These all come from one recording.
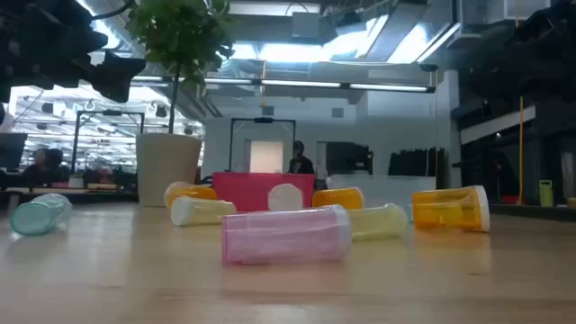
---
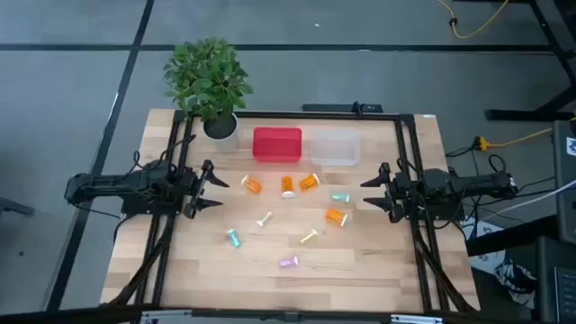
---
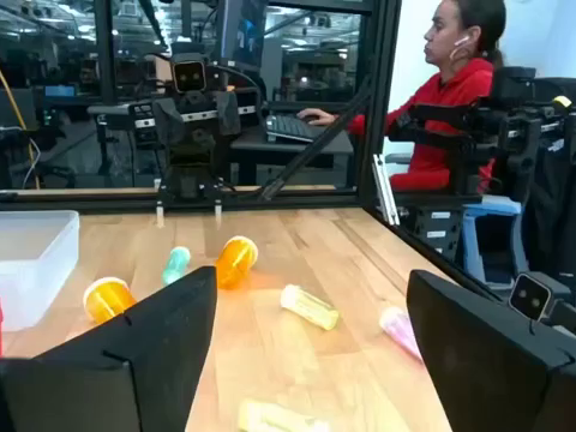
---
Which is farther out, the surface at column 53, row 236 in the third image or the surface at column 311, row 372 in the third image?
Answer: the surface at column 53, row 236 in the third image
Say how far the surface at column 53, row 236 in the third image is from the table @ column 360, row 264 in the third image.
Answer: 17.4 in
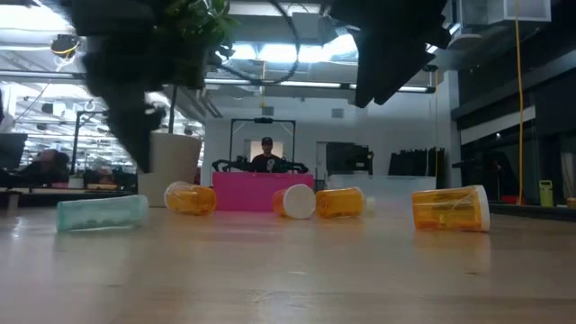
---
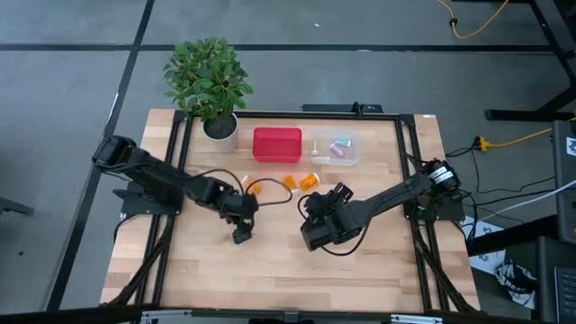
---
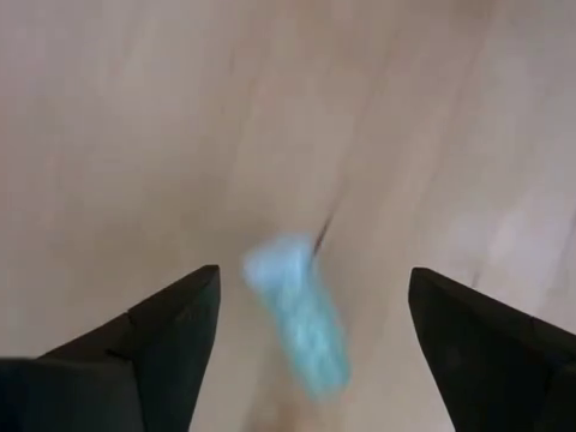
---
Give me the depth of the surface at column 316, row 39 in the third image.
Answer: 121.9 in
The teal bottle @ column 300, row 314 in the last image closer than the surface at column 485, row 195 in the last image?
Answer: yes
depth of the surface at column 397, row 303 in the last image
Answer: 7.3 in
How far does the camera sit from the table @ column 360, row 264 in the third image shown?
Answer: 23.0 in
